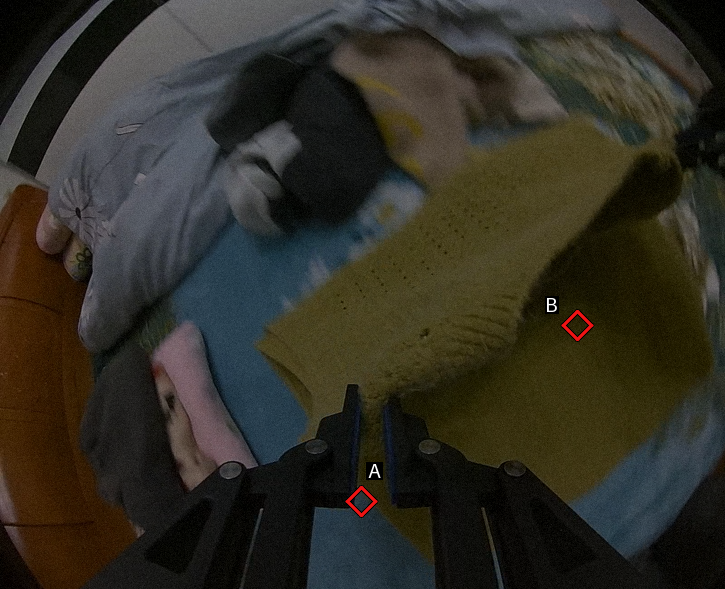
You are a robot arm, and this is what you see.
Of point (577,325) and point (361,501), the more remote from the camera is point (361,501).
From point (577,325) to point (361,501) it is 10.9 inches.
